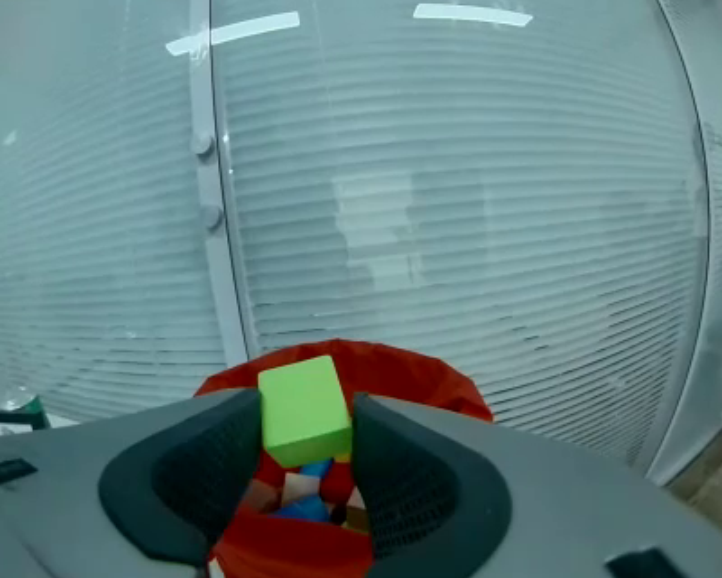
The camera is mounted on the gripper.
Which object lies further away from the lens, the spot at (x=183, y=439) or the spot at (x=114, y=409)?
The spot at (x=114, y=409)
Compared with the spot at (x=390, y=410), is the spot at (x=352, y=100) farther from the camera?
Yes
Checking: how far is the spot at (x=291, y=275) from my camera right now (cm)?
Approx. 35.0 centimetres
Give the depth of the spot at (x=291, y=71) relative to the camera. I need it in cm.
Approx. 28.5 centimetres
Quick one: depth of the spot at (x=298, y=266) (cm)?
Approx. 34.8 centimetres
